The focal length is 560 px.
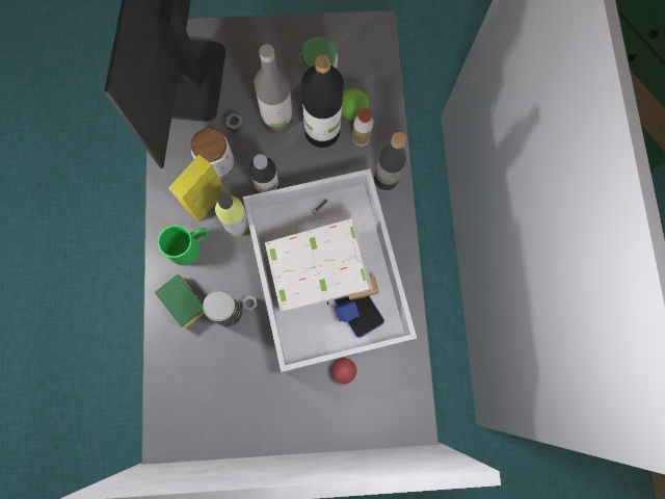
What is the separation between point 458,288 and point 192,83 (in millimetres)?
1126

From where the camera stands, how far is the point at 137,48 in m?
1.055

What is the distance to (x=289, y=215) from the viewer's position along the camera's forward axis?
134.6cm

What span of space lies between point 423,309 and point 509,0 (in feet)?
2.559

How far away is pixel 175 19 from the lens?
3.869 feet

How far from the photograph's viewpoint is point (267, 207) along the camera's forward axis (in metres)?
1.350

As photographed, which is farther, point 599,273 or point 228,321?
point 228,321

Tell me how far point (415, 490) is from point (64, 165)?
1.766 meters

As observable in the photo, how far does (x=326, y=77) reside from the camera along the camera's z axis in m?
1.125

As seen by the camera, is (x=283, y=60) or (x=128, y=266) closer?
(x=283, y=60)

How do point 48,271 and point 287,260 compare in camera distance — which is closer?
point 287,260

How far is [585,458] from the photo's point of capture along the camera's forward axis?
1.853 m

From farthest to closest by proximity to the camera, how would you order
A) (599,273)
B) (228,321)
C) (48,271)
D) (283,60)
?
(48,271)
(283,60)
(228,321)
(599,273)

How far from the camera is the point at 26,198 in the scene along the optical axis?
202.0 centimetres

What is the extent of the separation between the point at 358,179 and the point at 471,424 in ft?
3.316

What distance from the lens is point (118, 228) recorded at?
200.1 centimetres

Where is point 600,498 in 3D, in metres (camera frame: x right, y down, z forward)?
(0.869, 0.808, 1.825)

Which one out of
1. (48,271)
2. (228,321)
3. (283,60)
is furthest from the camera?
(48,271)

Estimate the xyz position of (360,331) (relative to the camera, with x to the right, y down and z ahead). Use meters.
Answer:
(0.062, 0.183, 1.263)

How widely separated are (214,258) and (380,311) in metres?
0.408

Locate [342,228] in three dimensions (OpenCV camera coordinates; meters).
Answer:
(0.021, -0.046, 1.221)

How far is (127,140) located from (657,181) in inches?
77.59

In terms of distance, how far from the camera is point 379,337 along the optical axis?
1.283m
